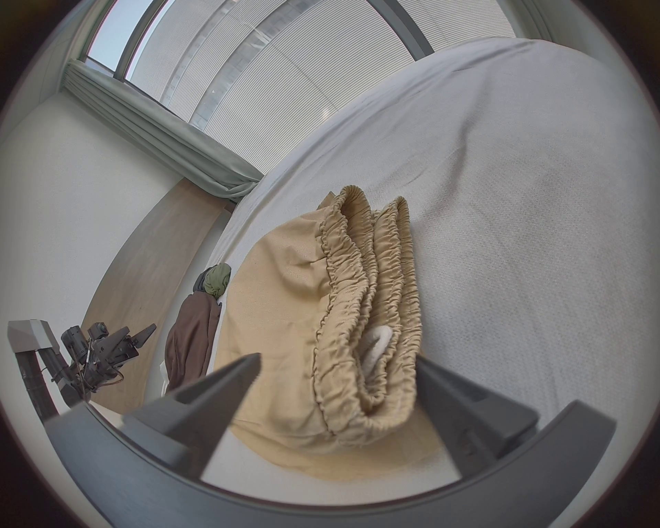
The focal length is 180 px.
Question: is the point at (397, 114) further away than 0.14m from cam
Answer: Yep

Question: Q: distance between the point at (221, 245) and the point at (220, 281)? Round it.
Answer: About 0.47m

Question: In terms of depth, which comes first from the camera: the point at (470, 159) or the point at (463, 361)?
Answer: The point at (463, 361)

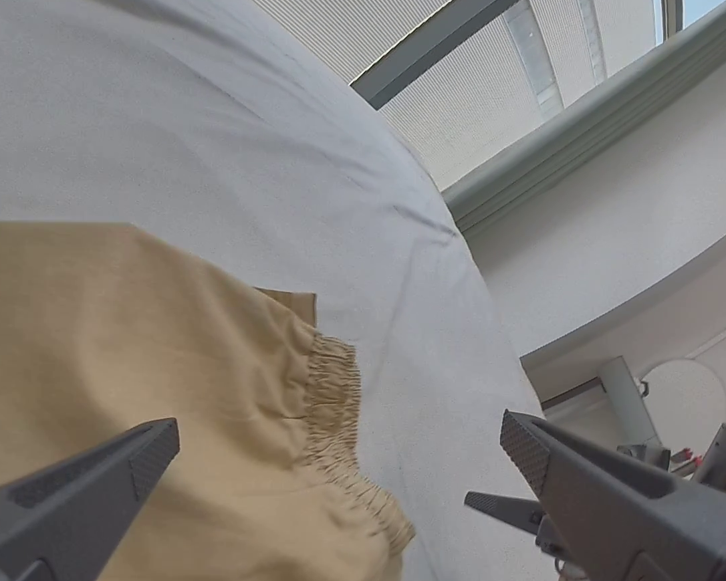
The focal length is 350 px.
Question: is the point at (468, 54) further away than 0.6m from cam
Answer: Yep

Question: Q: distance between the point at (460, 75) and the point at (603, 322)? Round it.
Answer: About 1.53m

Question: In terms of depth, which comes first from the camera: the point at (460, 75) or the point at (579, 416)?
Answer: The point at (460, 75)

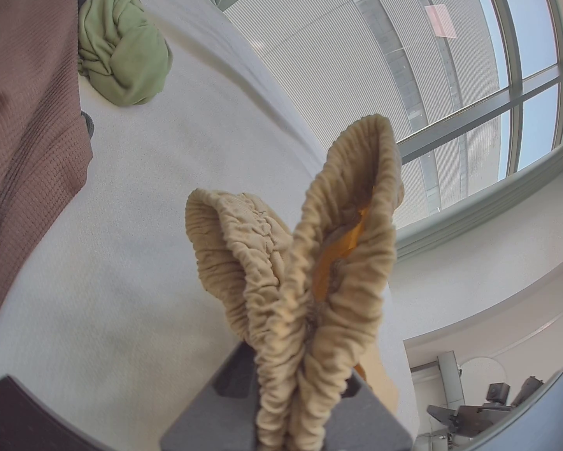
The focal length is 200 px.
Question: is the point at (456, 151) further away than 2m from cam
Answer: Nope

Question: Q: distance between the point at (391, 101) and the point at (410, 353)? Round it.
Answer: About 2.51m

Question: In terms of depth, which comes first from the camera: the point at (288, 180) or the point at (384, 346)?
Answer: The point at (288, 180)

